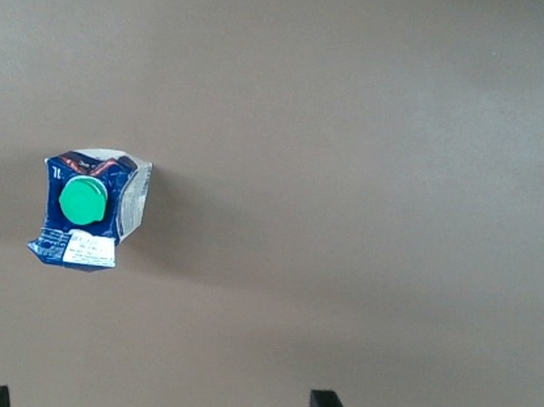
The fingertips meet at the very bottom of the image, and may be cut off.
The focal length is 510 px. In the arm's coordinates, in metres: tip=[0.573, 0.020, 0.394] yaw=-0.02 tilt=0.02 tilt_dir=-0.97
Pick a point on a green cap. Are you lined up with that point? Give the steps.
Green cap: at (83, 199)
Spot straight below the gripper: (180, 223)
Error right in the image ≈ -0.067 m
Error up in the image ≈ 0.047 m
Image right, in the arm's axes = (cos(yaw), sin(yaw)) = (cos(-0.02), sin(-0.02)) = (1.000, -0.020)
Image up, in the arm's axes = (-sin(yaw), cos(yaw)) = (0.020, 1.000)
Move = error right × image right + error up × image up = -0.067 × (1.000, -0.020) + 0.047 × (0.020, 1.000) = (-0.066, 0.048) m
Target = tip + move = (0.573, 0.020) + (-0.066, 0.048) = (0.507, 0.068) m
Length of the move = √((-0.066)² + 0.048²) = 0.082 m
Lined up (within 0.02 m)? 0.082 ≥ 0.02, so no
